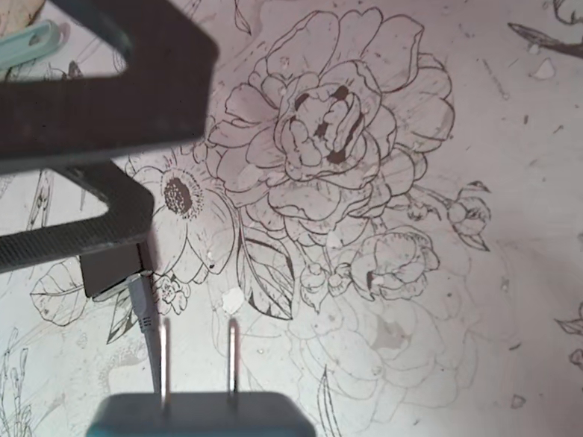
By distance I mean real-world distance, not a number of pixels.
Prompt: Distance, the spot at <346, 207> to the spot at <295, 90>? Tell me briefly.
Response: approx 6 cm

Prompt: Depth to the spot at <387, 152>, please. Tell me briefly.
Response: Approximately 22 cm.

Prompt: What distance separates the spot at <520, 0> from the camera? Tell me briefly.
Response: Maybe 22 cm.

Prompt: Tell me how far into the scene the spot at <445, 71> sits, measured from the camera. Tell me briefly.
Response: That's 23 cm.

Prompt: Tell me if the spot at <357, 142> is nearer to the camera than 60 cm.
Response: Yes

